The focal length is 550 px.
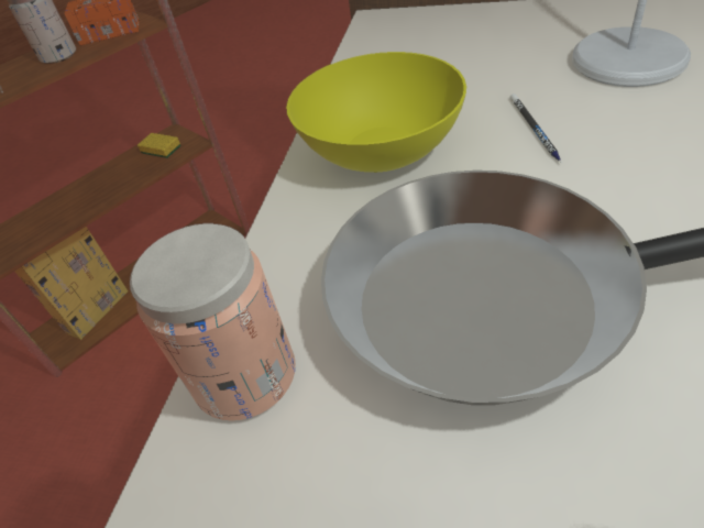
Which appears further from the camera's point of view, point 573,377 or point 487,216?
point 487,216

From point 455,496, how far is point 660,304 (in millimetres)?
224

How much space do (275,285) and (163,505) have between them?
0.202m

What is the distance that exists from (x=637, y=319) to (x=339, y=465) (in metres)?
0.223

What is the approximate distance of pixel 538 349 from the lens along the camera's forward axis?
1.351 feet

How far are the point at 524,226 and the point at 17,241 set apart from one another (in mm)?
1162

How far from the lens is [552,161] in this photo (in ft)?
1.875

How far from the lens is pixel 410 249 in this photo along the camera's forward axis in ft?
1.655

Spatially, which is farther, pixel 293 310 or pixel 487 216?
pixel 487 216

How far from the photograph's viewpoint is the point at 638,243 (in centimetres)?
41.7

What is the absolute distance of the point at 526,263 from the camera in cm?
47.3

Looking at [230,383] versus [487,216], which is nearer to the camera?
[230,383]

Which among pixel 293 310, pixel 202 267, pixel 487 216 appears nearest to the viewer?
pixel 202 267

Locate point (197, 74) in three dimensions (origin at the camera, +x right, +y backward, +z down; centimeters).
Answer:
(-68.4, -244.3, -84.0)

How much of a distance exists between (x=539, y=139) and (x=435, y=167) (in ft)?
0.388

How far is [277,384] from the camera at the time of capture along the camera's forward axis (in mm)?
400

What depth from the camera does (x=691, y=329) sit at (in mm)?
410

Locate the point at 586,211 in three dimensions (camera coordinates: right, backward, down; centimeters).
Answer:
(19.4, -45.6, -4.3)

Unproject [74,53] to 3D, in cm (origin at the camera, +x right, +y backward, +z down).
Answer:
(-57.4, -113.9, -43.5)

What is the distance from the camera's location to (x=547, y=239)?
48.7 cm

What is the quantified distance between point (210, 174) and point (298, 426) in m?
1.598

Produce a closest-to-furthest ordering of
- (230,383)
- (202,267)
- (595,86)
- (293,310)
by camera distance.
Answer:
(202,267), (230,383), (293,310), (595,86)

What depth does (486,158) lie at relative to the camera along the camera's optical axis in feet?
1.934
